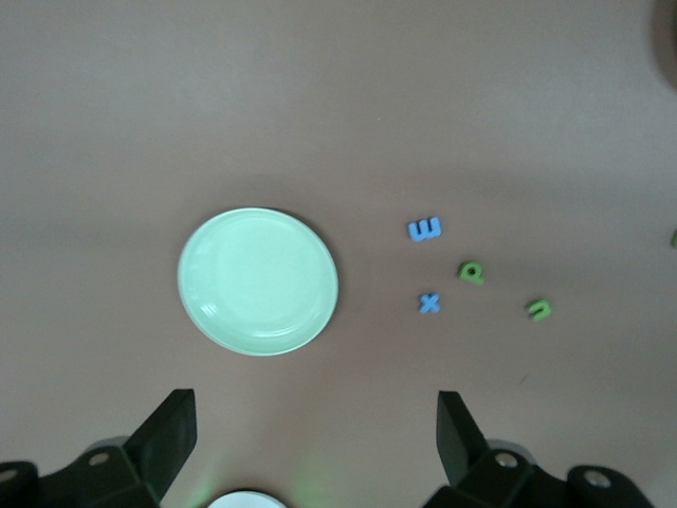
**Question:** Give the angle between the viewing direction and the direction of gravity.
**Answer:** ~18 deg

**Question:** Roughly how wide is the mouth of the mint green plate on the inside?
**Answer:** ~0.192 m

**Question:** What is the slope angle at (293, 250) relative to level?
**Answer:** ~2 deg

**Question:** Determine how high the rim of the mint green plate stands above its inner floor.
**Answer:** ~0.023 m

